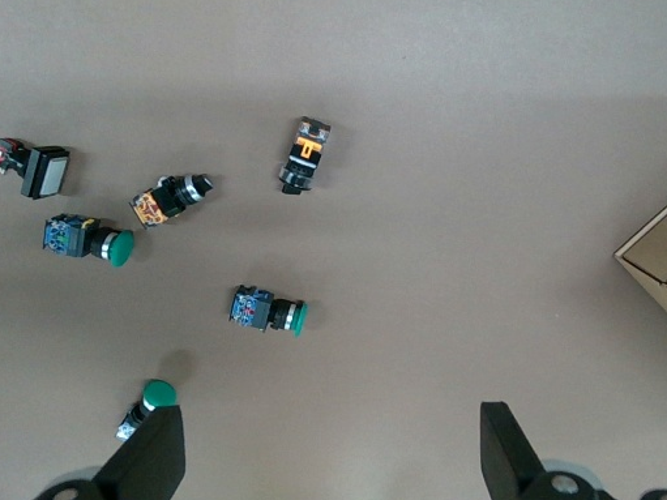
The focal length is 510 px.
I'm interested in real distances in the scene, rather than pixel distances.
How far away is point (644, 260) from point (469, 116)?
0.235 metres

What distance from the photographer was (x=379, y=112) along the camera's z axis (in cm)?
50.1

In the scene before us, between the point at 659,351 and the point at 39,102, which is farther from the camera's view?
the point at 659,351

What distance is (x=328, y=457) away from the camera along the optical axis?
647 mm

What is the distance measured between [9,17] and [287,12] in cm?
26.0

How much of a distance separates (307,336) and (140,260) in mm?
201

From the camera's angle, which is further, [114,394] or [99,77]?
[114,394]

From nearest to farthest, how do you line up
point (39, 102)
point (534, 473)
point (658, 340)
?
point (534, 473) → point (39, 102) → point (658, 340)

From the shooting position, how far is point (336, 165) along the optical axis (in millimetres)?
520

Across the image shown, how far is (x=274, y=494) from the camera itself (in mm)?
667

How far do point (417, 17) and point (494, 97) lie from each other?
4.30 inches

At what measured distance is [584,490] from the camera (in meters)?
0.101

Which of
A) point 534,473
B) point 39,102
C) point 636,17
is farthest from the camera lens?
point 39,102

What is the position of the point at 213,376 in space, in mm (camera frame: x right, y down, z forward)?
(-140, 148, 609)

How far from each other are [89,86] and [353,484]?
1.823 feet

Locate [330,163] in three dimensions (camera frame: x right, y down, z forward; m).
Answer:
(-0.002, -0.089, 0.519)

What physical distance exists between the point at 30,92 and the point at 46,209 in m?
0.119

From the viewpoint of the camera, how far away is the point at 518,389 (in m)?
0.607

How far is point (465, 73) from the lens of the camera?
0.485 m

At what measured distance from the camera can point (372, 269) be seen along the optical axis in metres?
0.558

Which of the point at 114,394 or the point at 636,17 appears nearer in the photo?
the point at 636,17

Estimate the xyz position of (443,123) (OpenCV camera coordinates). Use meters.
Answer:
(0.112, -0.129, 0.502)

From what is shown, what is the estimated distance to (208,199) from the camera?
535mm
